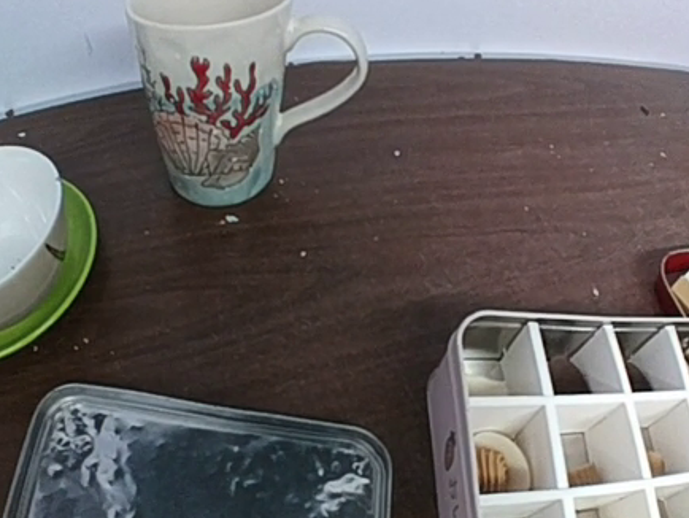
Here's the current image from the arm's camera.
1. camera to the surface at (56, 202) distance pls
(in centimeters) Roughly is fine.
about 25 cm
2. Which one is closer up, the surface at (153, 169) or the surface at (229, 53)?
the surface at (229, 53)
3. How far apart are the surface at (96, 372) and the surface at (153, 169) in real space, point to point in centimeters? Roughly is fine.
about 16 cm
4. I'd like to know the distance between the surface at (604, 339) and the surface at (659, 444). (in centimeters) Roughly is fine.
about 7 cm
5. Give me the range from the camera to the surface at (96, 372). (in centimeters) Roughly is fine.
about 27 cm
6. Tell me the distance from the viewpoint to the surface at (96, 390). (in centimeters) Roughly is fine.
about 25 cm
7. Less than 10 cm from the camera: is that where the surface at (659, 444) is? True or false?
false
